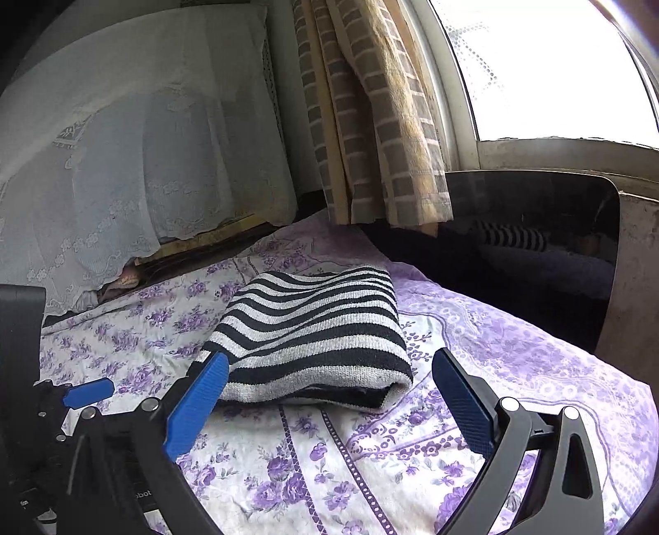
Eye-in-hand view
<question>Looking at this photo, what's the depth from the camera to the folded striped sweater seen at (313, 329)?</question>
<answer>About 8.1 in.</answer>
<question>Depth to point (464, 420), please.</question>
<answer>Maybe 3.0 in.</answer>
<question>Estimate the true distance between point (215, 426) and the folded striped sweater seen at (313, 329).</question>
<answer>Approximately 4.9 in.</answer>
